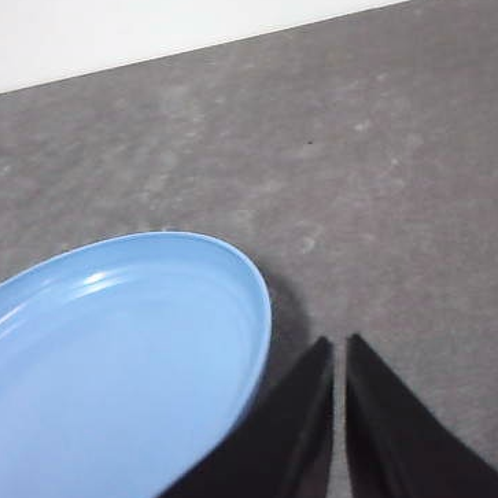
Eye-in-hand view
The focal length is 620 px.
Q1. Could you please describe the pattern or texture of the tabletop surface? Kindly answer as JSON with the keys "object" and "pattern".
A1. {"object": "tabletop surface", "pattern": "mottled grey"}

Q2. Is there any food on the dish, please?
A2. No, the dish looks empty.

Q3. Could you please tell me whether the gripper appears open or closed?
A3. Closed, or nearly so.

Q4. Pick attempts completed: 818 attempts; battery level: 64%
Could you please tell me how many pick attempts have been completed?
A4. A total of 818 pick attempts have been completed.

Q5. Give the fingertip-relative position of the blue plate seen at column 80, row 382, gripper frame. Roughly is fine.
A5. left by 0.13 m; down by 0.12 m; forward by 0.15 m

